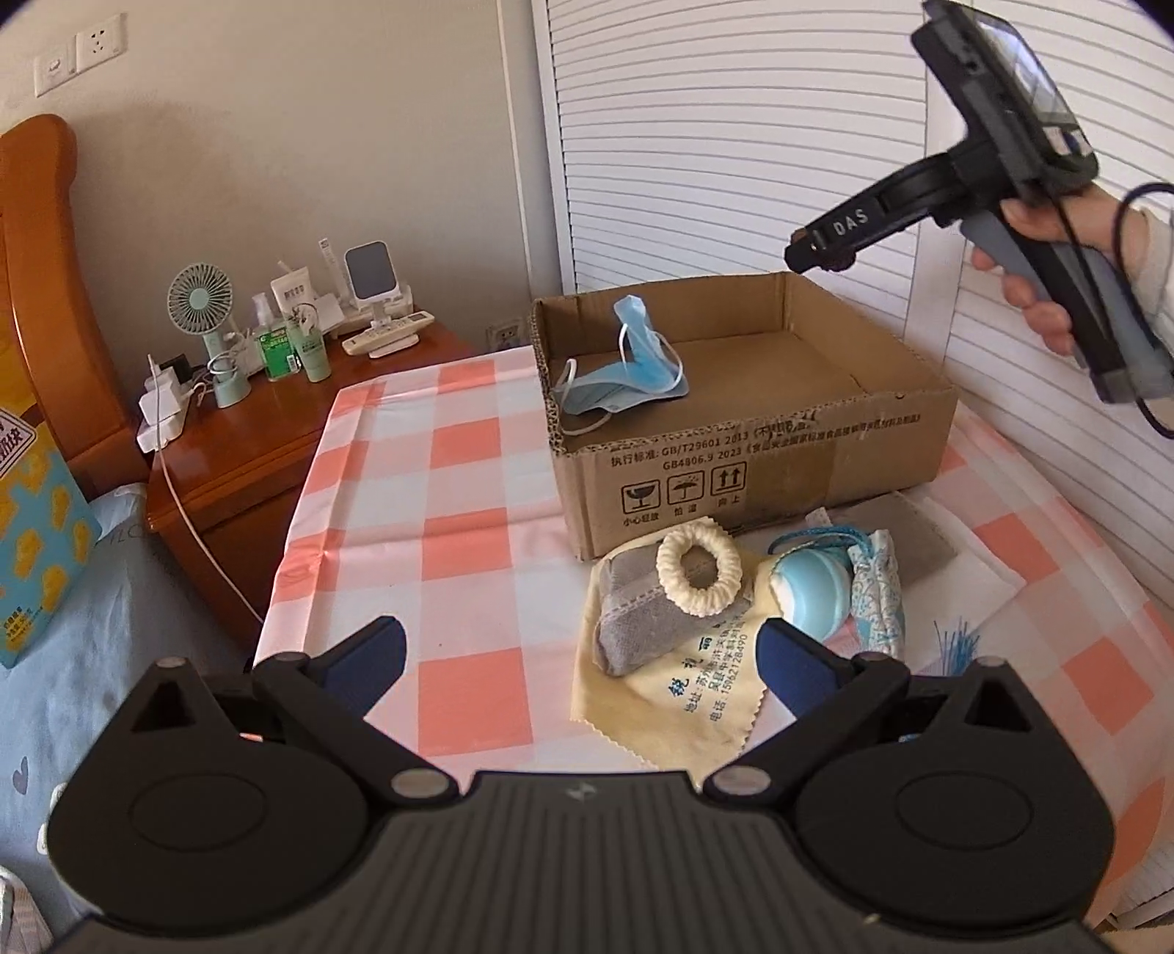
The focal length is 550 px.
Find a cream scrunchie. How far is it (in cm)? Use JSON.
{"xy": [703, 534], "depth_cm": 26.4}
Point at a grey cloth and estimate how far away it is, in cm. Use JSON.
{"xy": [642, 624], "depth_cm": 25.4}
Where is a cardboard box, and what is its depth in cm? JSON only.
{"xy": [870, 402], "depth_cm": 27.0}
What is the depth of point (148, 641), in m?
0.420
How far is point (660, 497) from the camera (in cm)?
28.7
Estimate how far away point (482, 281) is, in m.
1.040
